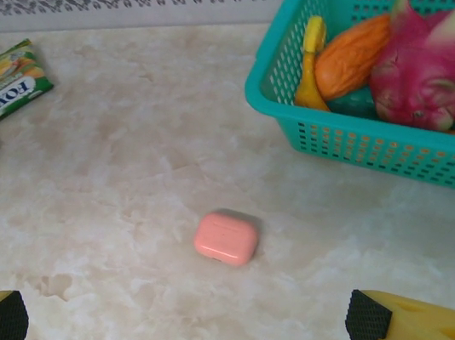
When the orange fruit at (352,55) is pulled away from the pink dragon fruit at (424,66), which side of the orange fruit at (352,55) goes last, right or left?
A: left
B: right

B: right

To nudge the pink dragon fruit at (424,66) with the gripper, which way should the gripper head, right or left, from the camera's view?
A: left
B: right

B: right

